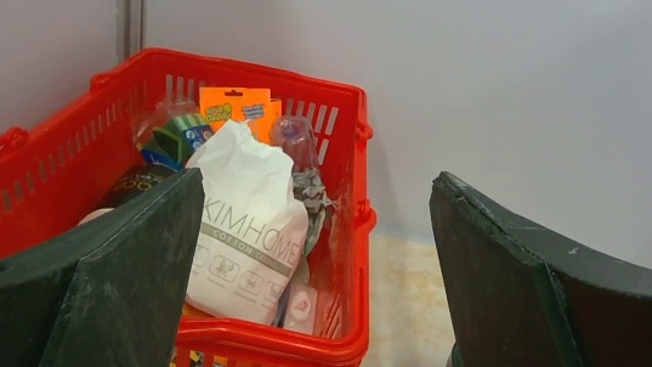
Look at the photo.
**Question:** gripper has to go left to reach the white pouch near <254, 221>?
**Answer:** Yes

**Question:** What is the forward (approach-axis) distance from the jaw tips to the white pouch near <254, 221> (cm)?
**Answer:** 11.5 cm

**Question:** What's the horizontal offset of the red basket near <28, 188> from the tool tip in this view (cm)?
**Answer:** Left by 25.6 cm

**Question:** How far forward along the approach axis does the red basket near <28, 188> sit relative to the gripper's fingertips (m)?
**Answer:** 0.142 m

